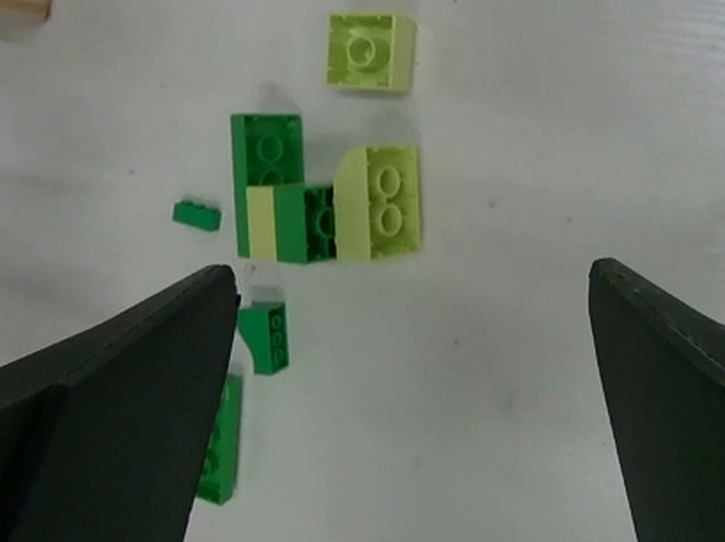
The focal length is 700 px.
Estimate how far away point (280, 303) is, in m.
0.333
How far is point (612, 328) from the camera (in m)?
0.130
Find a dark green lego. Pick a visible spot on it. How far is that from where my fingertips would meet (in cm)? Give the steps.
Where the fingertips would meet: pixel (411, 276), depth ≈ 14.9 cm
Dark green lego: pixel (261, 323), depth ≈ 32.4 cm
Forward = object depth - fingertip depth = 32.4 - 14.9 = 17.5 cm
Right of the fingertips ≈ -7.5 cm
Down from the fingertips ≈ 4.4 cm
Straight-line distance = √(forward² + right² + down²) = √(17.5² + (-7.5)² + 4.4²) = 19.5 cm
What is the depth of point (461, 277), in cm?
30.2
